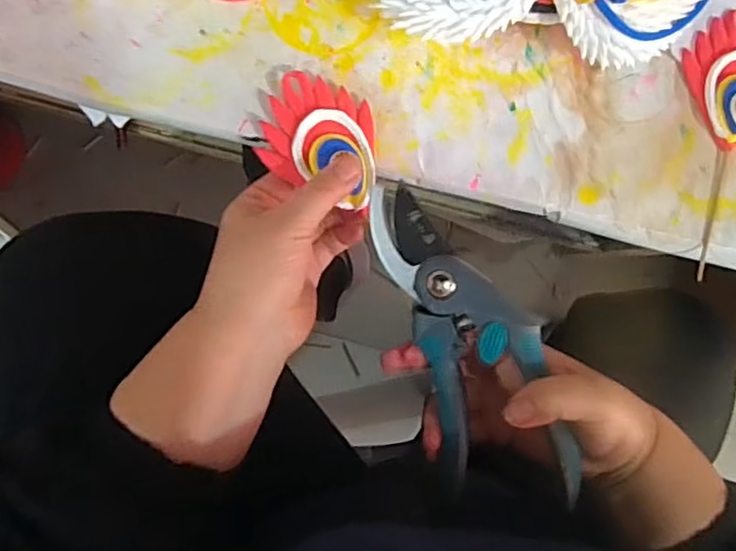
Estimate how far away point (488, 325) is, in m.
0.331
